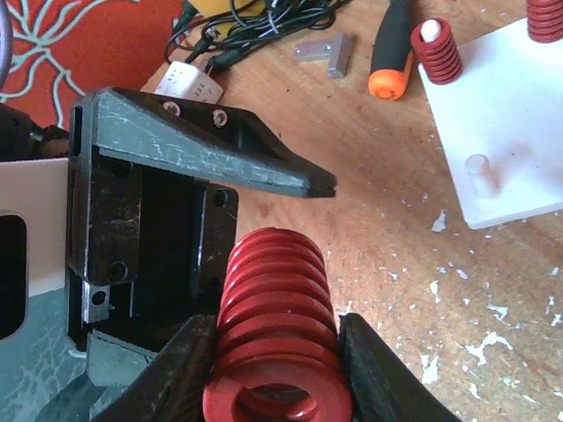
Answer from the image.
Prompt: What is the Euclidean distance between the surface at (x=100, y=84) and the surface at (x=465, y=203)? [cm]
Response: Estimated: 59.1 cm.

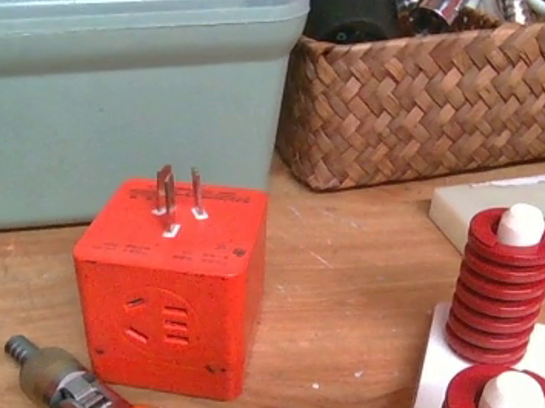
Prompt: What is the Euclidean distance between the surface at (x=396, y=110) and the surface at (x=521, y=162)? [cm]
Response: Estimated: 11.2 cm.

